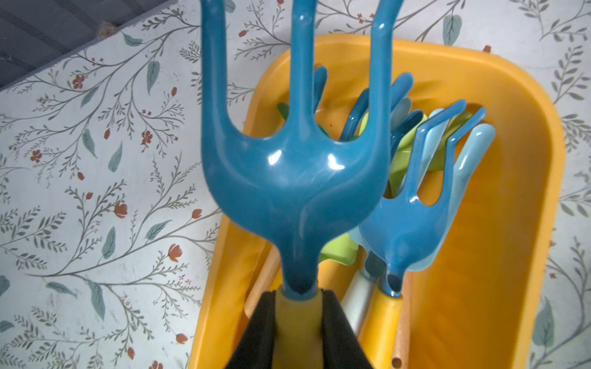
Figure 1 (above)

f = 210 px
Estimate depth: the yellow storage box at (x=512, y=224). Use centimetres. About 11 cm
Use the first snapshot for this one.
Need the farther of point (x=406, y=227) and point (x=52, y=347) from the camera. Point (x=52, y=347)
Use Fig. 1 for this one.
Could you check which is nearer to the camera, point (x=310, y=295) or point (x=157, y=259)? Point (x=310, y=295)
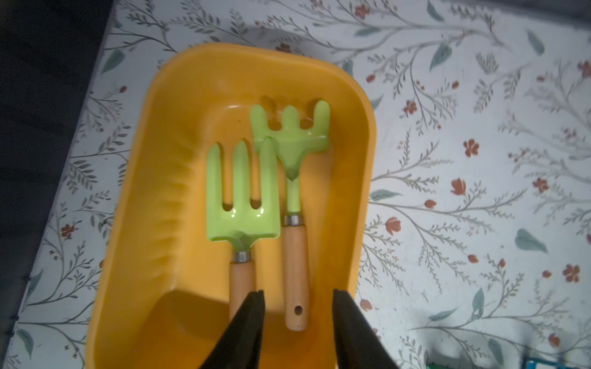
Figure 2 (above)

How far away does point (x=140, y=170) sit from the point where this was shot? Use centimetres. About 15 cm
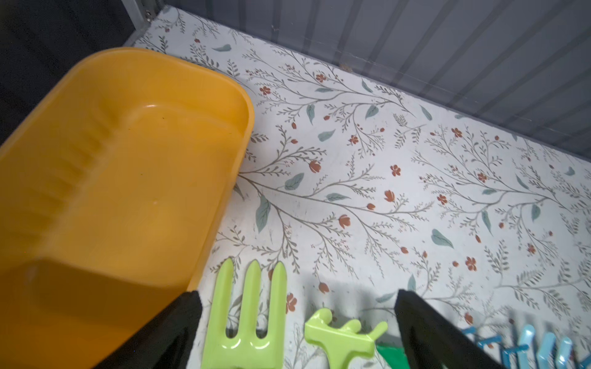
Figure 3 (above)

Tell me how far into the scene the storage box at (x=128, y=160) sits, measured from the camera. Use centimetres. About 23 cm
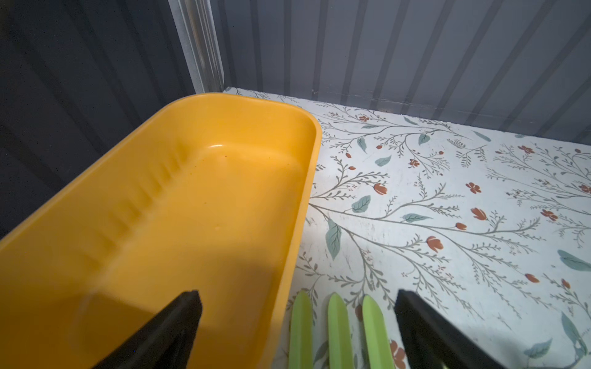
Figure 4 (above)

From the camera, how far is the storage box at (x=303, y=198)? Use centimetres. About 14 cm
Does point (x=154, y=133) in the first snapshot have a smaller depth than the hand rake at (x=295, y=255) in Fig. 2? No
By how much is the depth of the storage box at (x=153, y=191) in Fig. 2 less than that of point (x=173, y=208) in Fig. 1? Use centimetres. 4 cm
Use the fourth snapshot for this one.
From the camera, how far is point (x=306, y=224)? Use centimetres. About 21 cm
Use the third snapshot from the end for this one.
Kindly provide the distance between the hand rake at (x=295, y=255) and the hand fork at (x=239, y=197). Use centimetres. About 7 cm
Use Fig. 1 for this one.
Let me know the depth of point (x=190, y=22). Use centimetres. About 21 cm
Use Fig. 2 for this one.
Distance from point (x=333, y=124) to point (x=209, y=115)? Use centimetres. About 12 cm
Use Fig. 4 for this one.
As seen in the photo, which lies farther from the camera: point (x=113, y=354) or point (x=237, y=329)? Point (x=237, y=329)
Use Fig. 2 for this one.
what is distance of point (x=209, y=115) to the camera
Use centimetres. About 21 cm
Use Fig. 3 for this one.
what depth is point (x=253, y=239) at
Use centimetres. About 23 cm
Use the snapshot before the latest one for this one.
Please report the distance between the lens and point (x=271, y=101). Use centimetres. About 29 cm
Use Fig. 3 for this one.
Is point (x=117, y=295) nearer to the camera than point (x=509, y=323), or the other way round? Point (x=117, y=295)
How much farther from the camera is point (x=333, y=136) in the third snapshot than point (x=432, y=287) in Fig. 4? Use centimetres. 12 cm
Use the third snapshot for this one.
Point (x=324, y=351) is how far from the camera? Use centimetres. About 20 cm
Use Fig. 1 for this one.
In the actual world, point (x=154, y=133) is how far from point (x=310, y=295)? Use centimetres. About 22 cm
